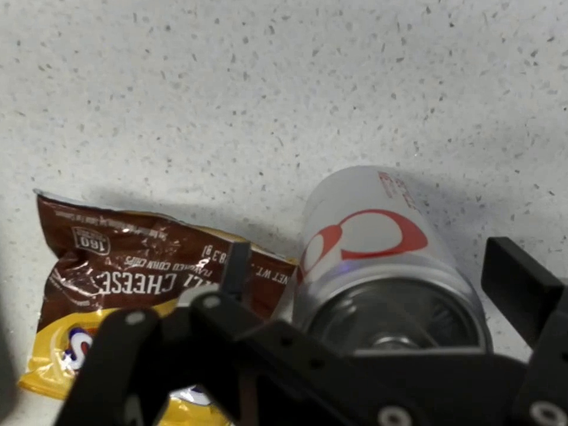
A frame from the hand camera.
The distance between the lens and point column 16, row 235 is 234mm.
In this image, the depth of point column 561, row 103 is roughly 190mm.
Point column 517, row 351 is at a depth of 241mm.
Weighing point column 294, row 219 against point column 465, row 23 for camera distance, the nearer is point column 465, row 23.
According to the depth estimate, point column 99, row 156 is 213mm from the camera.
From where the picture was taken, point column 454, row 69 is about 187mm away.
